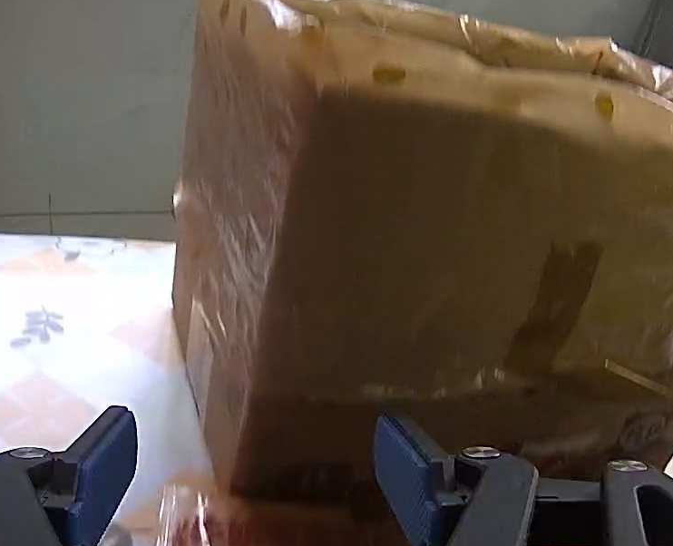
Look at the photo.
From this vantage point, how far off is pixel (94,21)? No need to be exact. Answer: approximately 128 cm
From this vantage point, how far off is pixel (248,27)? No need to be exact. Answer: approximately 24 cm
From this vantage point, how far off is pixel (8,273)? No need to be exact. Answer: approximately 44 cm
From this vantage point, how far off is pixel (174,69)? No need to be exact. Answer: approximately 141 cm
From this vantage point, how far off is pixel (399,339)? No need to be exact. Answer: approximately 25 cm
From this vantage point, how far off is pixel (420,170)? No need to be exact. Answer: approximately 22 cm
i need the depth for pixel (458,37)
No need to be exact. Answer: approximately 41 cm
dist pixel (458,37) to pixel (94,21)? No need to be exact. Answer: approximately 111 cm
